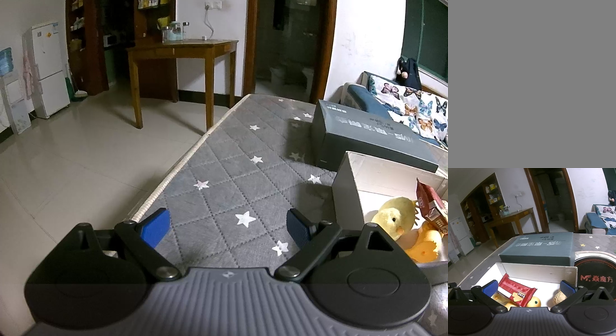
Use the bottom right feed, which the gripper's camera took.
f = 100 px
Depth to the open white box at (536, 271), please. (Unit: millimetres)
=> Roughly 277 mm from the viewpoint.
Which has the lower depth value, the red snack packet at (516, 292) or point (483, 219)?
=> It's the red snack packet at (516, 292).
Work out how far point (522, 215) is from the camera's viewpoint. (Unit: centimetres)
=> Its depth is about 168.8 cm.
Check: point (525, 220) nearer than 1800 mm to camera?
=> No
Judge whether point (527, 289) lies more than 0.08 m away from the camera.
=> Yes
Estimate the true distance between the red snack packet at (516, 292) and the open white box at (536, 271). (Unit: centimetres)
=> About 10.3 cm.
